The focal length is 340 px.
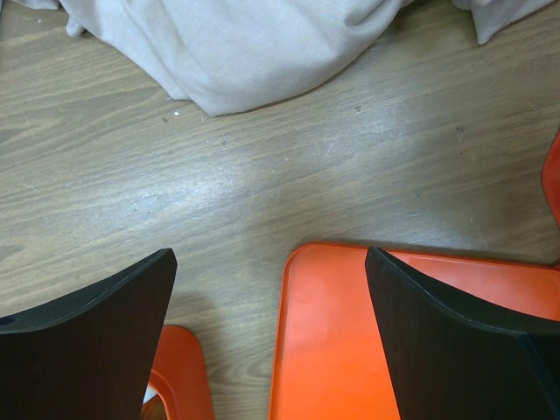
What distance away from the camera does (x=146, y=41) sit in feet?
0.70

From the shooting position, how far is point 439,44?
213mm

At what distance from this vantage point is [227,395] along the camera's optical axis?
0.25m

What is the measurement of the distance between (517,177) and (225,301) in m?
0.21

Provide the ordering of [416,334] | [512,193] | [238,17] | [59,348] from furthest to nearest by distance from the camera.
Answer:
[512,193], [238,17], [416,334], [59,348]

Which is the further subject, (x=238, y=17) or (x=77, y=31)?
(x=77, y=31)

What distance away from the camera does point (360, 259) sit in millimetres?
231

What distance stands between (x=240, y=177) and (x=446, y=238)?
0.14m

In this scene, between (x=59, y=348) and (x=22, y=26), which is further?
(x=22, y=26)

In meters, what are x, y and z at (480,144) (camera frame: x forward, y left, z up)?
(0.218, -0.127, 0.043)

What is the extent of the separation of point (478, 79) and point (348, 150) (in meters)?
0.09

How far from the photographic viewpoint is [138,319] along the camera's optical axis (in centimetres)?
11.1

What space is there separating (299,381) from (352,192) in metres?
0.14

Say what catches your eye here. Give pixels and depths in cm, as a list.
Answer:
- beige cloth (244, 45): 18.9 cm
- flat orange tray (350, 332): 23.8 cm

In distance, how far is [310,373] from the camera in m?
0.24

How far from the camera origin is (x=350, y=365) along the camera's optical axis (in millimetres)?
241

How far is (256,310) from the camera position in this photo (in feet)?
0.79

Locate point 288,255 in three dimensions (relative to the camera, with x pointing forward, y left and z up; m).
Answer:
(0.236, -0.004, -0.030)
